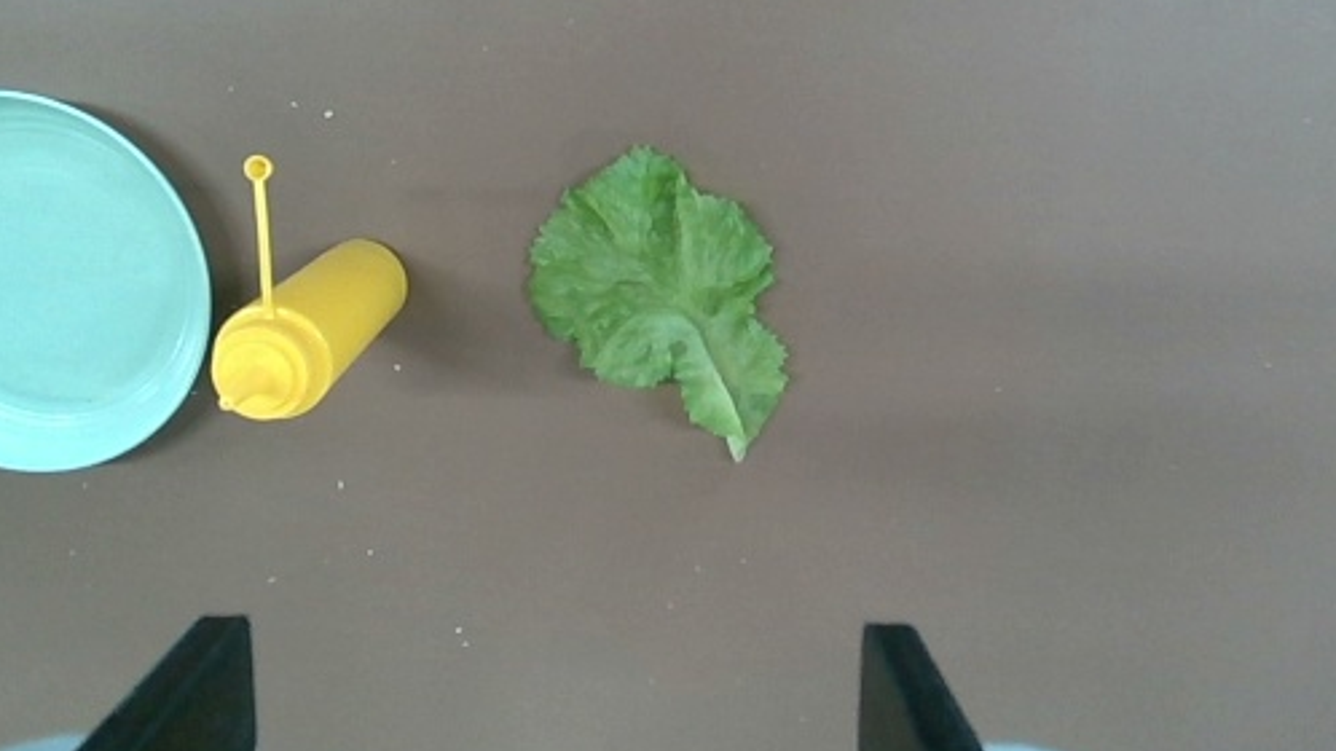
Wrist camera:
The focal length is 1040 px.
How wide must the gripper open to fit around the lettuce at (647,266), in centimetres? ~14.3 cm
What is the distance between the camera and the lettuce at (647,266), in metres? ~0.533 m
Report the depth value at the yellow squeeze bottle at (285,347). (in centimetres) ~39.8 cm
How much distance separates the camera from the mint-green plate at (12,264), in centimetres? ~54.0 cm
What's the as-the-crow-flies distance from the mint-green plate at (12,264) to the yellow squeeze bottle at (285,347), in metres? ~0.241 m
